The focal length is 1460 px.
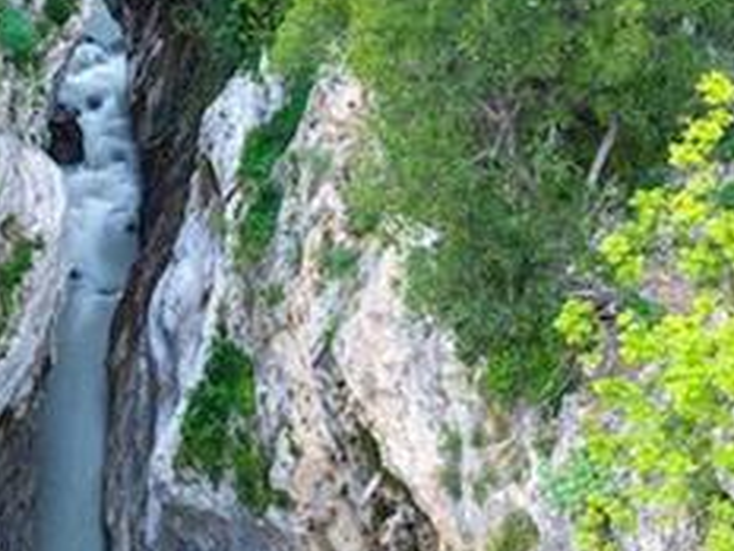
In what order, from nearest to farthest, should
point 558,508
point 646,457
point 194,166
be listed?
point 646,457
point 558,508
point 194,166

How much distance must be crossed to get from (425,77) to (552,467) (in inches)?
201

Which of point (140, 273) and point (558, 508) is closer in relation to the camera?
point (558, 508)

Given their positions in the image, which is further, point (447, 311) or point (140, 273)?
point (140, 273)

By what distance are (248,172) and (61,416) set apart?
1095 cm

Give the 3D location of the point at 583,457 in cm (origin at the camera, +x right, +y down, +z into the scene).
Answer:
(244, 206, 1725)

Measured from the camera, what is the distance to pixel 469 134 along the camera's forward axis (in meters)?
19.0

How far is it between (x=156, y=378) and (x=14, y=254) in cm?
407

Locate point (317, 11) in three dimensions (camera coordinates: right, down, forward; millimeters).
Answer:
(-814, -4368, 24005)

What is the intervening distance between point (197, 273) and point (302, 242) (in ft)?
19.2

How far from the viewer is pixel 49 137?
130 feet

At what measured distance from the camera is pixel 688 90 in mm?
18405

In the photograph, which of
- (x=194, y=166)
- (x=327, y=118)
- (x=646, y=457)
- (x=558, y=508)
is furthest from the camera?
(x=194, y=166)

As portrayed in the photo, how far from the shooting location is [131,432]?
32625 mm

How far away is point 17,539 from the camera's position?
33.4m

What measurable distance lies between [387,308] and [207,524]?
24.9 ft

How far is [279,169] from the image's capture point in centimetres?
2772

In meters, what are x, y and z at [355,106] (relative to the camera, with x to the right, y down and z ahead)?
(-0.20, -2.89, 24.92)

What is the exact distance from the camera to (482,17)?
17.8 metres

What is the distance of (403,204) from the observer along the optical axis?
61.8 feet

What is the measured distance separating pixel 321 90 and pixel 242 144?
4.11 metres

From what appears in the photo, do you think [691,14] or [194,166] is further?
[194,166]

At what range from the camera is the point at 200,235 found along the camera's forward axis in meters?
31.5
